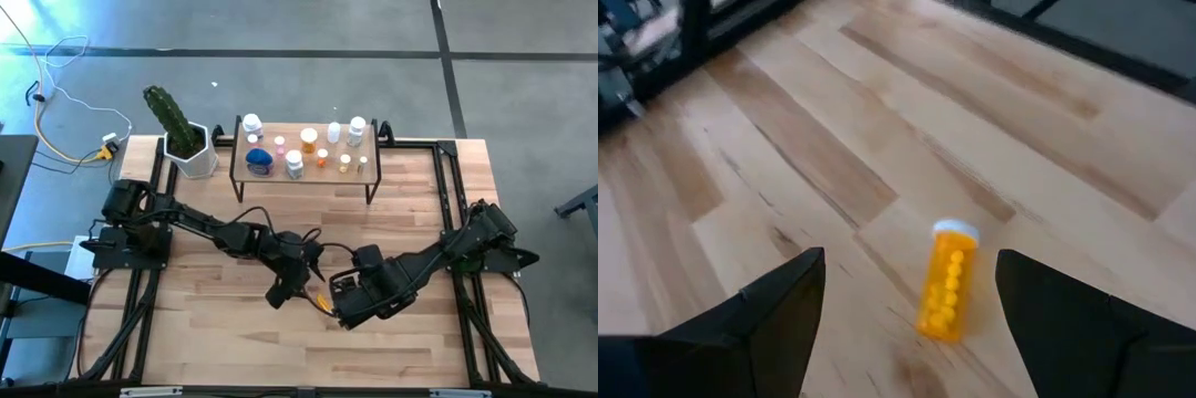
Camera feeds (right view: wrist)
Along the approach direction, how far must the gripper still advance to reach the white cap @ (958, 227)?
Around 9 centimeters

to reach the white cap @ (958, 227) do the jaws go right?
Yep

